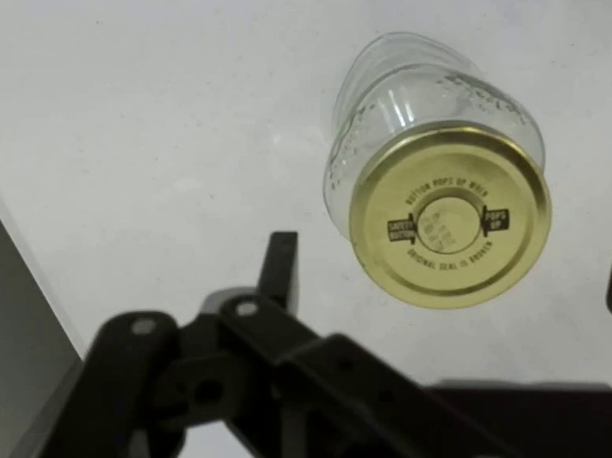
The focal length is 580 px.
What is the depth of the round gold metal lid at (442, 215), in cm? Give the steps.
Physical size ≈ 6.3 cm
Edge pixels: (350, 215), (550, 215)
Size in pixels = 550 - 350 = 200 px
Distance = focal length · physical size / size in pixels = 580 · 6.3 / 200 = 18.3 cm
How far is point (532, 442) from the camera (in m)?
0.084
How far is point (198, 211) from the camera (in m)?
0.383
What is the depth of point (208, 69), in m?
0.350
